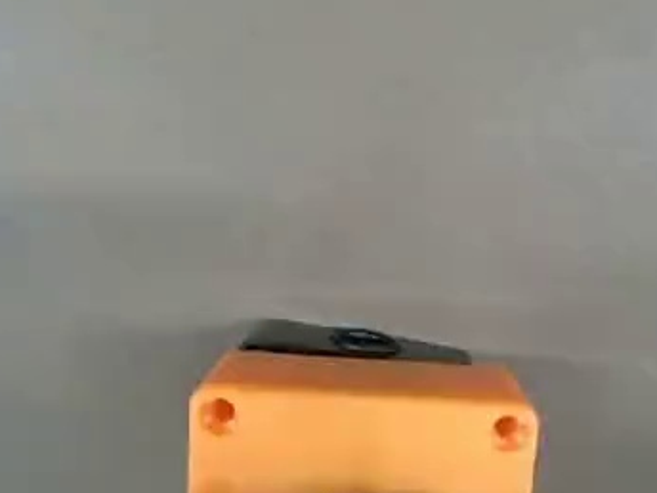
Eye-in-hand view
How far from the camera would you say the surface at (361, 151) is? about 9.2 inches
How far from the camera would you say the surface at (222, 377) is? about 6.6 inches
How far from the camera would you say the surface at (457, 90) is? about 9.0 inches
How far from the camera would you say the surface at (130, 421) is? about 9.7 inches
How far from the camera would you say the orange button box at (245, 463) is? about 6.3 inches
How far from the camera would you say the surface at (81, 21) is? about 9.3 inches
